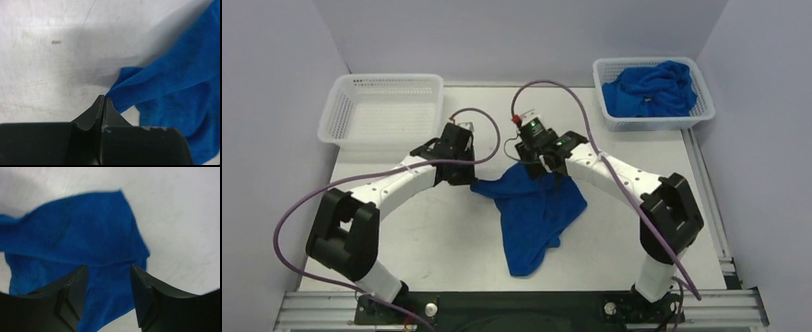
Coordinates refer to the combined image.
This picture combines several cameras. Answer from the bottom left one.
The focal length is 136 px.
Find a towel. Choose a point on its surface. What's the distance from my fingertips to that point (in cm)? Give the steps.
Where the fingertips would meet: at (106, 266), depth: about 14.9 cm
Towel: at (86, 232), depth: about 21.8 cm
Forward = object depth - fingertip depth = 21.8 - 14.9 = 6.9 cm
Right of the fingertips: about -3.4 cm
Down from the fingertips: about -4.5 cm
Total distance = sqrt(forward^2 + right^2 + down^2) = sqrt(6.9^2 + (-3.4)^2 + (-4.5)^2) = 8.9 cm
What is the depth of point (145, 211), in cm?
25.4
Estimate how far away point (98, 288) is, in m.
0.249
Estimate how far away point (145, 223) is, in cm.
25.9
